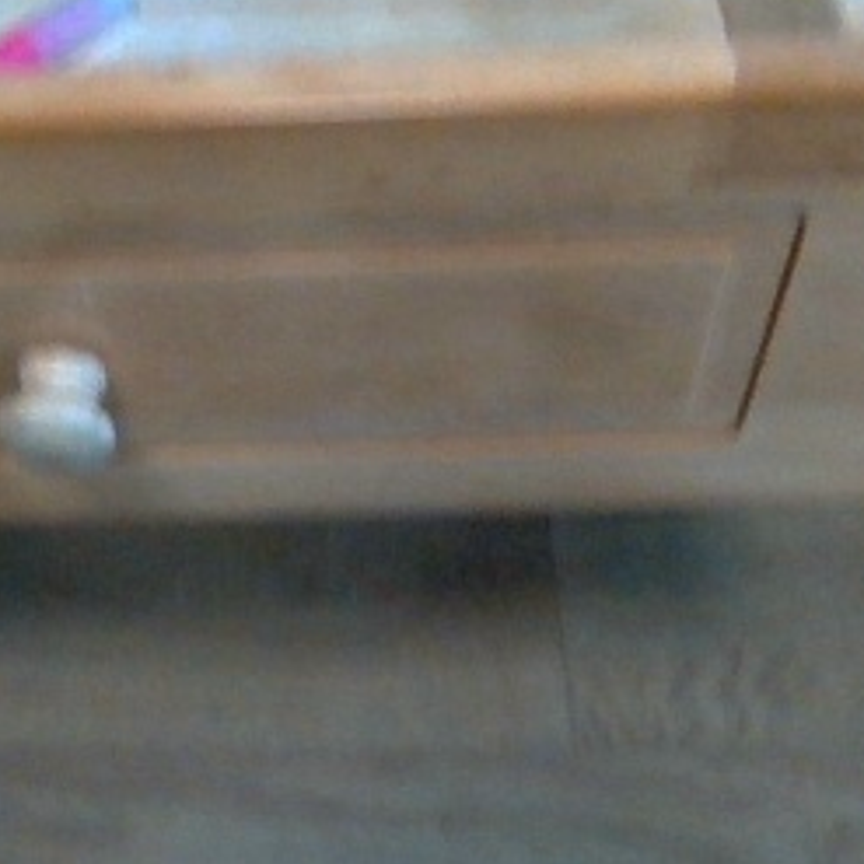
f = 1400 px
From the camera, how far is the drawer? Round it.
10 inches
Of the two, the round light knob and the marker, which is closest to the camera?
the round light knob
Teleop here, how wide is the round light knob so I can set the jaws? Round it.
1 inch
